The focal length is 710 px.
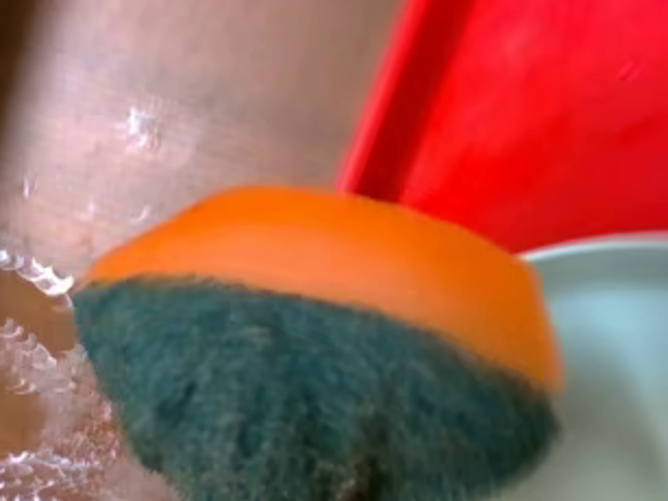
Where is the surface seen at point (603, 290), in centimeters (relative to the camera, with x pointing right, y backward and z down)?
(5.9, -16.3, 0.9)

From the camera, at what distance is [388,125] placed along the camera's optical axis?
166 mm

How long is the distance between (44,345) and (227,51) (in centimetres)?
8.9

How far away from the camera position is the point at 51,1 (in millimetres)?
181

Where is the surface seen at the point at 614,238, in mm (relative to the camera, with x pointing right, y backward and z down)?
(62, -165, -2)

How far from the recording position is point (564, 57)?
16.8 centimetres

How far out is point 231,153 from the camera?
0.577 ft

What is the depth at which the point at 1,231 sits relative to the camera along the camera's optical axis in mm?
180

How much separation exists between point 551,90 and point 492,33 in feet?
0.061

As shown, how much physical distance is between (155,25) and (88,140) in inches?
1.33

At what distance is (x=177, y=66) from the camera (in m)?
0.178

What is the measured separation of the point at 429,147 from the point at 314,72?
33mm

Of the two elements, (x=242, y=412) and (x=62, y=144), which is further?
(x=62, y=144)

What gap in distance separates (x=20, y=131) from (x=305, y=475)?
0.144 metres

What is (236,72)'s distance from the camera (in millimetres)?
177

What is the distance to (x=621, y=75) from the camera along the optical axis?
0.547 ft

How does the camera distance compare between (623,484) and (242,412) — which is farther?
(623,484)

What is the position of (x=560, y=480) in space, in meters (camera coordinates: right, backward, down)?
(0.051, -0.163, 0.053)

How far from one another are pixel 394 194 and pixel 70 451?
0.348 ft

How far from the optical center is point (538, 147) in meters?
0.168
